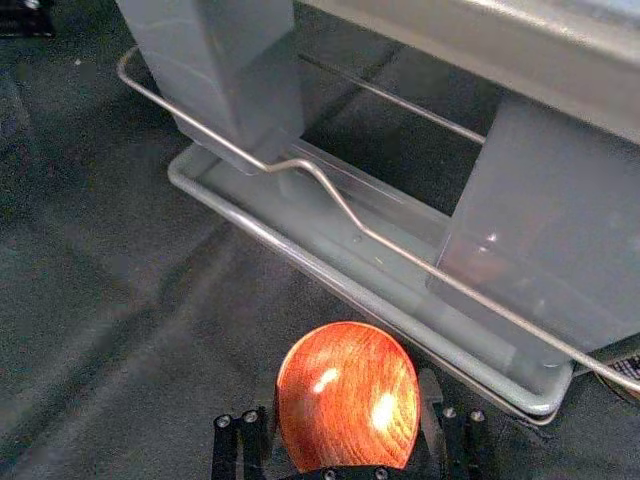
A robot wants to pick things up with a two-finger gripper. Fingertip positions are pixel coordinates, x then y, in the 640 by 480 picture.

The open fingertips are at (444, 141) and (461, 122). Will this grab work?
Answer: Yes

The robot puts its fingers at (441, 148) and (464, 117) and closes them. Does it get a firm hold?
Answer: Yes

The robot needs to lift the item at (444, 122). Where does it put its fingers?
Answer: [[412, 140], [444, 100]]

